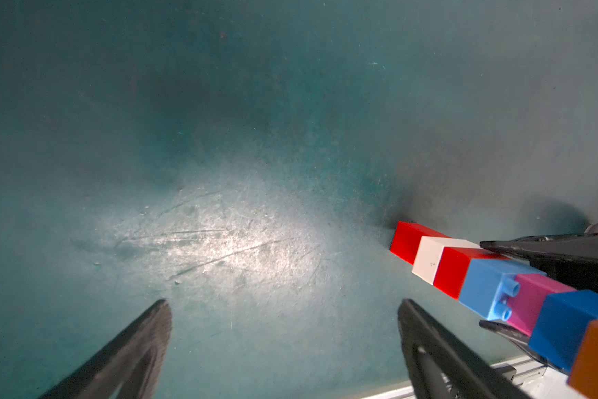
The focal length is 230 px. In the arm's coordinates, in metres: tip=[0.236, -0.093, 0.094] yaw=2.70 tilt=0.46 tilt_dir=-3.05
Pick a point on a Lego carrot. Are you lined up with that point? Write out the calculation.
Lego carrot: at (492, 290)
Spot straight below the gripper: (239, 235)
Error right in the picture ≈ 0.146 m
Error up in the picture ≈ -0.027 m
Picture right, in the arm's axes = (cos(yaw), sin(yaw)) = (cos(2.70), sin(2.70)) = (-0.904, 0.427)
Picture up, in the arm's axes = (-sin(yaw), cos(yaw)) = (-0.427, -0.904)
Move = error right · picture right + error up · picture up = 0.146 · (-0.904, 0.427) + (-0.027) · (-0.427, -0.904) = (-0.120, 0.087) m
Target = tip + move = (0.236, -0.093) + (-0.120, 0.087) = (0.116, -0.006) m
Distance to move = √((-0.120)² + 0.087²) = 0.148 m
Lined up (within 0.02 m)? 0.148 ≥ 0.02, so no
